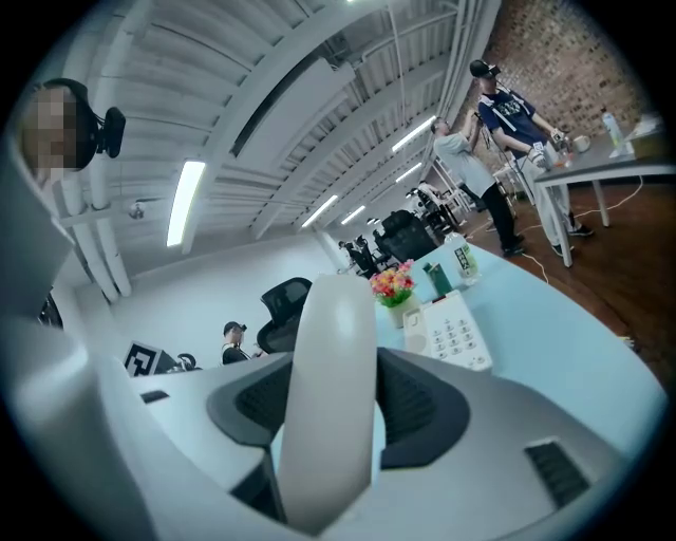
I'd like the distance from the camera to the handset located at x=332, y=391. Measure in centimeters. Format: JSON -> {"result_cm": 8.0}
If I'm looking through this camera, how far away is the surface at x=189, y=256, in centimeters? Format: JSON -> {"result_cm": 223.0}
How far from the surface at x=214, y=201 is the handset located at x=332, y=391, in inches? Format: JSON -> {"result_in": 122.7}
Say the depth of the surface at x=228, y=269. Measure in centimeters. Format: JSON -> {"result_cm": 270.5}
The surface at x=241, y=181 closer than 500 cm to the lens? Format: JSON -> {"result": true}
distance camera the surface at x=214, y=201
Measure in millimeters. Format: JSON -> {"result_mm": 2132}
